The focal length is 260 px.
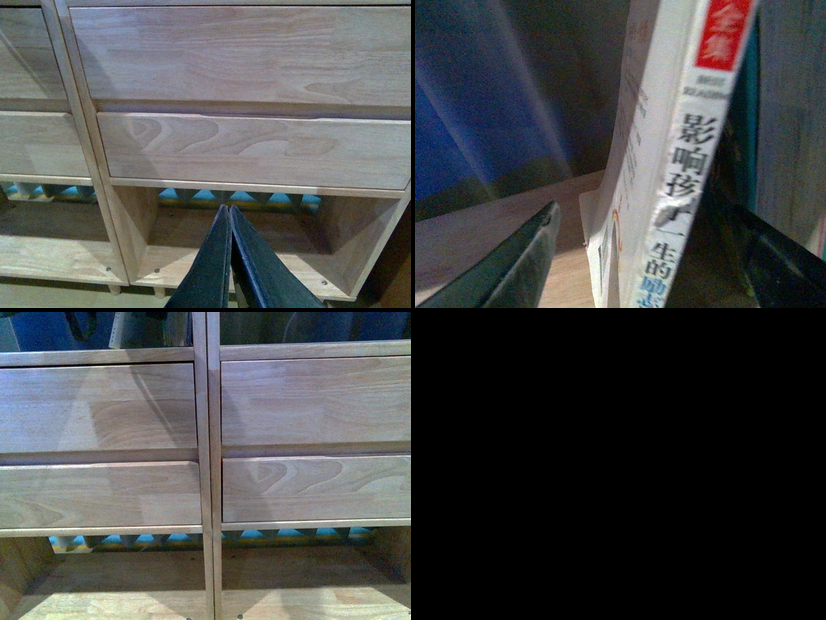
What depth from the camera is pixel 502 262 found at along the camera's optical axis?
6.7cm

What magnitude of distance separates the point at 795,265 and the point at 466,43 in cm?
38.2

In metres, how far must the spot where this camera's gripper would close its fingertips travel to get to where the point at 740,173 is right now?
0.047

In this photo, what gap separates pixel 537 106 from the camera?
1.181ft

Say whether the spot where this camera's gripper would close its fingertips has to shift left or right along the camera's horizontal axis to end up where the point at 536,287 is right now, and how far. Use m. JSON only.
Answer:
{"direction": "left", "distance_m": 0.036}

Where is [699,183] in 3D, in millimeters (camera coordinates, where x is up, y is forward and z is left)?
(-6, 60, -19)

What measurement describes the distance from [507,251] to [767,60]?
0.328 ft

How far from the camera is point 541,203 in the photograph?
29.8 centimetres

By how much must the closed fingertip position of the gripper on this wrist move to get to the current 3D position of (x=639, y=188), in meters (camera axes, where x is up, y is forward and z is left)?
(0.012, -0.024, 0.003)

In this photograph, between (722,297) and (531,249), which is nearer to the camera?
(531,249)

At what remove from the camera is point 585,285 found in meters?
0.180

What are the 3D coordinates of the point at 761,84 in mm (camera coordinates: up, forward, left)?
(25, 88, -49)

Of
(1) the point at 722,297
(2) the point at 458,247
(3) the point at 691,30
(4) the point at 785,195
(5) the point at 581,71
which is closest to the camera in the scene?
(3) the point at 691,30

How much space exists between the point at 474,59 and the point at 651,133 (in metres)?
0.338

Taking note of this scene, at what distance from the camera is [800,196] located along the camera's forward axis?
0.356 feet

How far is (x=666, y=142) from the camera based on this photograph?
0.193 feet

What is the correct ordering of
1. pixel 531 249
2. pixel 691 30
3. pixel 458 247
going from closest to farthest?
pixel 691 30 → pixel 531 249 → pixel 458 247

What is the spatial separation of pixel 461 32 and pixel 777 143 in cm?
36.2

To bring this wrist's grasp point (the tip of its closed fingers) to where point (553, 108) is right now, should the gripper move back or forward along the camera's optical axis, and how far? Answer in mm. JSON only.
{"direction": "forward", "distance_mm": 261}

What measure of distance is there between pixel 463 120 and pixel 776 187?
380 millimetres

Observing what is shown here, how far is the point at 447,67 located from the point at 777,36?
0.368 m

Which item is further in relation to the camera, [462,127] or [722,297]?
[462,127]

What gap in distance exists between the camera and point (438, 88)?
329mm

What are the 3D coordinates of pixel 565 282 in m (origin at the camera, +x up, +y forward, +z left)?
(-0.092, 0.187, 0.040)

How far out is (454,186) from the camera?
39.5 centimetres

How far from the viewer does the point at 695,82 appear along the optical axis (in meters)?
0.054

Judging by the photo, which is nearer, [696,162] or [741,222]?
[696,162]
